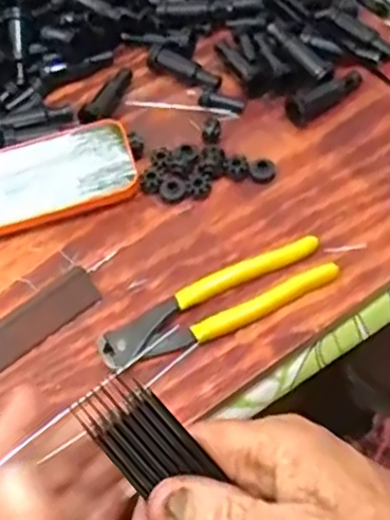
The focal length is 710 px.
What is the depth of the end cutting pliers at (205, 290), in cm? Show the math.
Edge pixels: (102, 360), (313, 235)
True span across the view ~ 16.6 cm
Apparent span = sqrt((313 - 102)**2 + (360 - 235)**2) = 245 px
Distance from the camera = focal length * true span / apparent span = 710 * 16.6 / 245 = 48.1 cm
